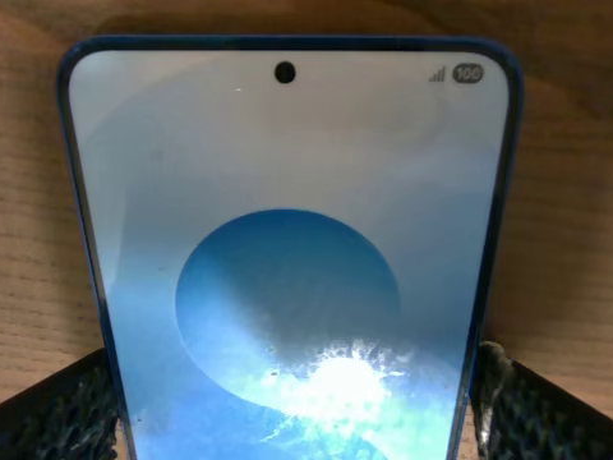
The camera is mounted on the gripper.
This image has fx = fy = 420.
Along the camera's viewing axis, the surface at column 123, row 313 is 3.3 inches out.
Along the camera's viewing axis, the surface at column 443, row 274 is 3.1 inches out.
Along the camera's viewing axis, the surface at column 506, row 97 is 2.7 inches out.
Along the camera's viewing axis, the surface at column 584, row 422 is 2.6 inches out.
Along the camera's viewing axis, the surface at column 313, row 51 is 2.6 inches out.
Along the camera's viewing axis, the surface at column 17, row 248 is 3.3 inches out.
